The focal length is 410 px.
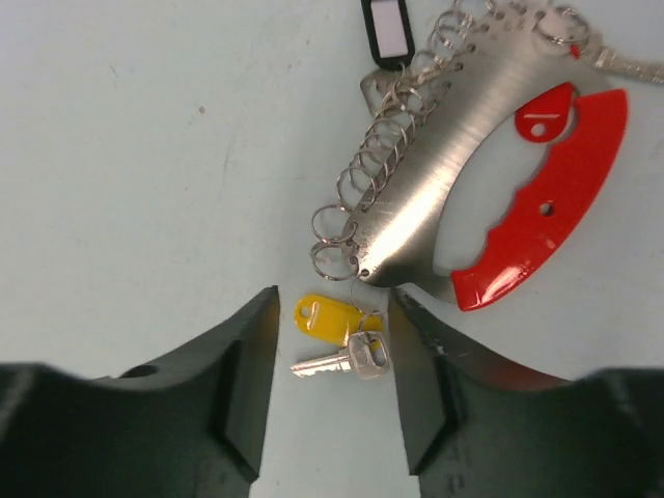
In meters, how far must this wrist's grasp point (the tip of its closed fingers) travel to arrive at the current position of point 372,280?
0.06

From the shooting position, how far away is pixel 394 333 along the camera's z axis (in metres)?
0.14

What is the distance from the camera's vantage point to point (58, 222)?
0.26 m

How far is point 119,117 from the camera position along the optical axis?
0.25 metres

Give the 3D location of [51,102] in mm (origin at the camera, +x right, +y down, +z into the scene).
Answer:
(-189, -99, 266)

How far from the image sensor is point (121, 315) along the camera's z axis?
248 mm

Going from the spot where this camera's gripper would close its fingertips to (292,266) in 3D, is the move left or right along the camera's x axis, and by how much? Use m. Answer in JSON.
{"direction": "left", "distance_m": 0.023}

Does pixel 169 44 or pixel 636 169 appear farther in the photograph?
pixel 169 44

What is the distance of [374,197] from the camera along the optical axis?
0.21 meters

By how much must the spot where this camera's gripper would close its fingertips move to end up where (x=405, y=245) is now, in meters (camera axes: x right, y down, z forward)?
(0.035, -0.020, 0.054)

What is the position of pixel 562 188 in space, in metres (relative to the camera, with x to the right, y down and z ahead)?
(0.102, -0.029, 0.182)

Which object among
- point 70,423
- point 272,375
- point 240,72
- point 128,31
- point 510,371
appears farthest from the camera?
point 128,31

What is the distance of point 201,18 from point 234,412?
0.24 m

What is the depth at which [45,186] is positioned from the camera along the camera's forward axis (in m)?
0.27

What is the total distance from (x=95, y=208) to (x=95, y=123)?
0.05 m

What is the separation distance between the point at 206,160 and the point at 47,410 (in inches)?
8.53

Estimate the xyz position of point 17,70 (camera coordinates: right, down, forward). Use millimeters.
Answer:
(-218, -124, 274)

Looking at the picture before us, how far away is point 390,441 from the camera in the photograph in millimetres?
204

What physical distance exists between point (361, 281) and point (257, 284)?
5.9 cm

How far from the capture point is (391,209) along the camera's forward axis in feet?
0.68

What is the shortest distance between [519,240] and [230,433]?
6.10 inches

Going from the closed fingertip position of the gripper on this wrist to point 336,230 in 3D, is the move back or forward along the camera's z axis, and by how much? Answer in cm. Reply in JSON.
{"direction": "forward", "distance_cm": 6.5}

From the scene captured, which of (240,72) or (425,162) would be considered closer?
(425,162)

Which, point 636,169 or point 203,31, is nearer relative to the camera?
point 636,169

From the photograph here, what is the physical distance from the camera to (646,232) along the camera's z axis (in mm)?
178

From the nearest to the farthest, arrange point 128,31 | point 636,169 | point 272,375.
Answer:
1. point 272,375
2. point 636,169
3. point 128,31

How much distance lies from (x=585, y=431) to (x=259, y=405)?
0.303ft
